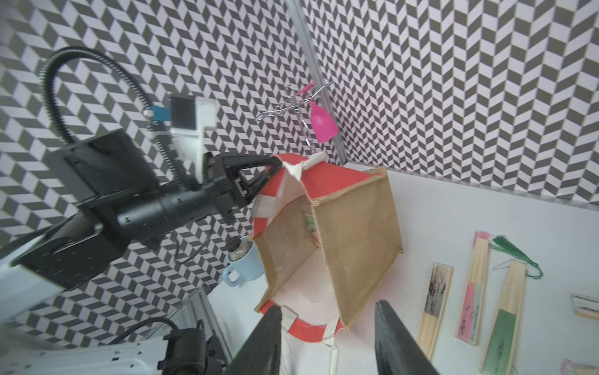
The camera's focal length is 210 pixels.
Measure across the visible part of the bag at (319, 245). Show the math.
True size ≈ 29.4 cm
Opposite edges: (257, 246), (401, 244)
Apparent size = sqrt((401 - 257)^2 + (246 - 244)^2) = 144 px
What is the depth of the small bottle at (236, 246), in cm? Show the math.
True size ≈ 6.1 cm
Opposite edges: (232, 237), (241, 257)
Apparent size = sqrt((241 - 232)^2 + (257 - 237)^2) = 22 px
Distance = focal length * true size / apparent size = 210 * 6.1 / 22 = 58.2 cm
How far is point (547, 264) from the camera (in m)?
0.386
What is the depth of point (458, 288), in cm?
40.5
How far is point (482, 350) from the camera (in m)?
0.334
